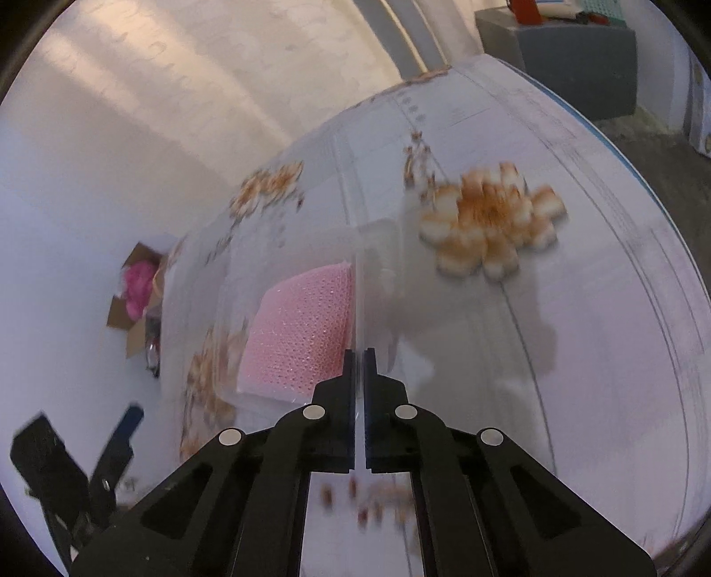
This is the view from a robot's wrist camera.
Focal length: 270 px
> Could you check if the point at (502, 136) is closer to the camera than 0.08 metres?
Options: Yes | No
No
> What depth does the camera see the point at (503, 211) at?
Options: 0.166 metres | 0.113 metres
0.166 metres
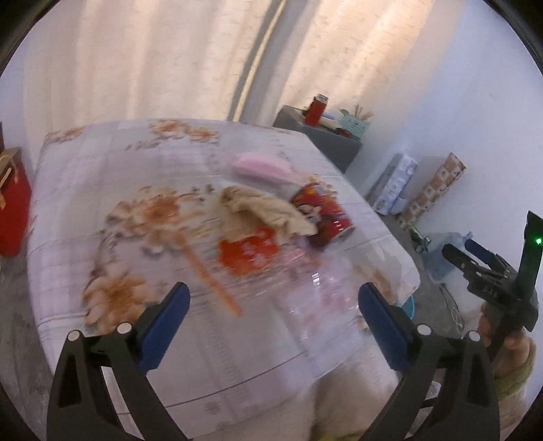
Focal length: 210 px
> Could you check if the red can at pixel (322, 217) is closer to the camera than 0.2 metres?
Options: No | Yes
No
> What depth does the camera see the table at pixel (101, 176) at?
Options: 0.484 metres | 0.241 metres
0.241 metres
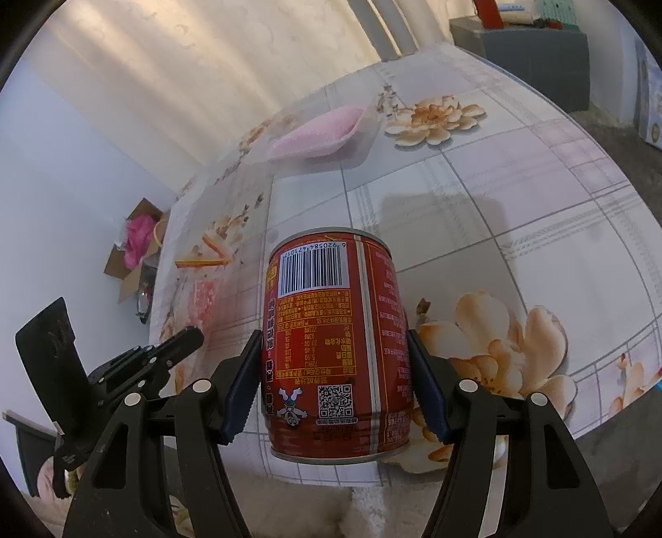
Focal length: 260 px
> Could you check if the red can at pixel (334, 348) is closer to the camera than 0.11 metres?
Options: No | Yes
Yes
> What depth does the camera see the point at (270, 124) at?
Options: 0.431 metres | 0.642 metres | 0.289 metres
0.431 metres
